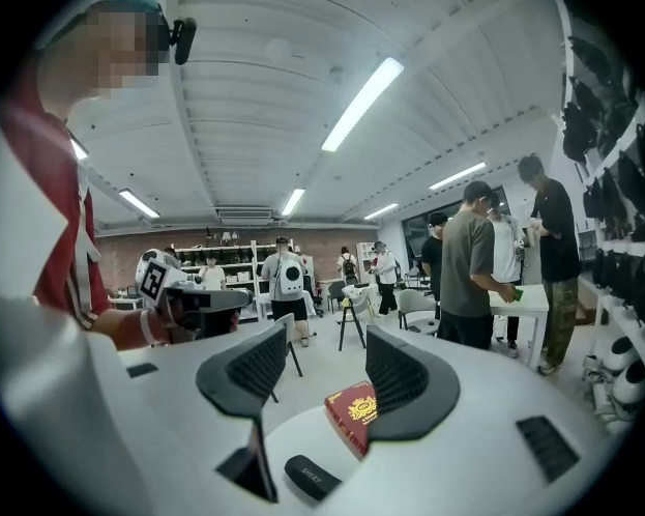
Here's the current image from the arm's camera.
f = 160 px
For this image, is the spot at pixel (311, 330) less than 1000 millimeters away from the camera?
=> No
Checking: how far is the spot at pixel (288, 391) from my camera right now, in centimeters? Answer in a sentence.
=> From the lens, the spot at pixel (288, 391) is about 125.3 centimeters away.
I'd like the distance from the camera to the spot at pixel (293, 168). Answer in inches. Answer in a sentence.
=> In camera coordinates, the spot at pixel (293, 168) has a depth of 95.8 inches.
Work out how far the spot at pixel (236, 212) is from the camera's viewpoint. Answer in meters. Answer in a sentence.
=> Looking through the camera, the spot at pixel (236, 212) is about 3.491 meters away.
